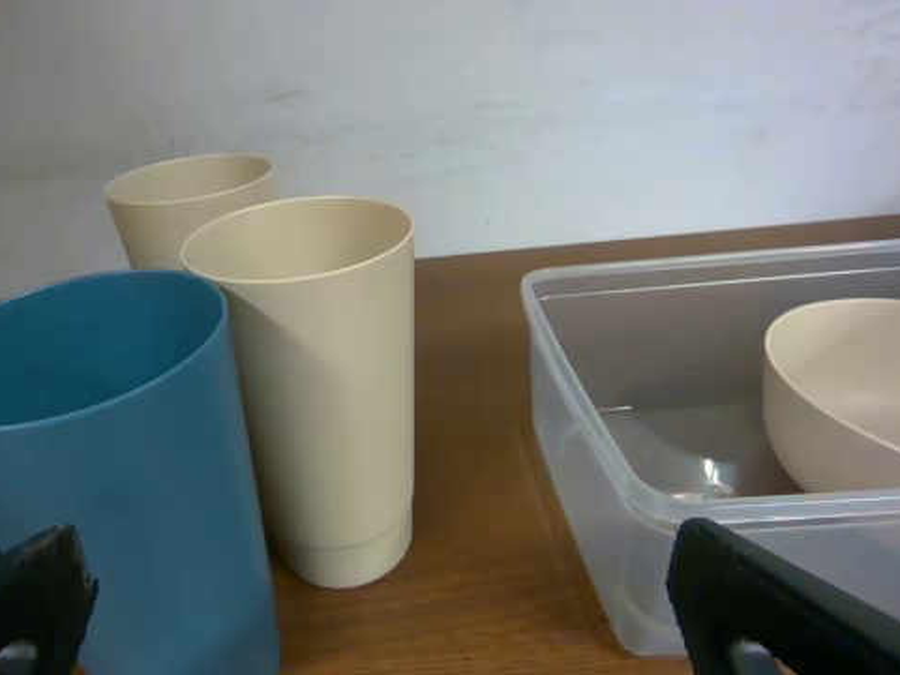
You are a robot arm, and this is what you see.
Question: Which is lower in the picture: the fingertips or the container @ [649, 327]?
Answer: In the picture, the fingertips appear lower than the container @ [649, 327].

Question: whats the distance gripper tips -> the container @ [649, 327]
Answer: From the end effector fingertips to the container @ [649, 327] it is 31 centimeters.

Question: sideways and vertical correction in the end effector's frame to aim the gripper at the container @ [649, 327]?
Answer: To center the container @ [649, 327] on the tool axis, the gripper moves 16 centimeters right and 8 centimeters down.

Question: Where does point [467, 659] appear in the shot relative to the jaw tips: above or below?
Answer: Point [467, 659] appears below the jaw tips in the shot.

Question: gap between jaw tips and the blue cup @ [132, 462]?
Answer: Measured at the fingertips, my distance to the blue cup @ [132, 462] is 10 centimeters.

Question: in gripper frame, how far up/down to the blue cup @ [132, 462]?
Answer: For the arm to point straight at the blue cup @ [132, 462], its up/down shift in the gripper frame is 3 centimeters down.

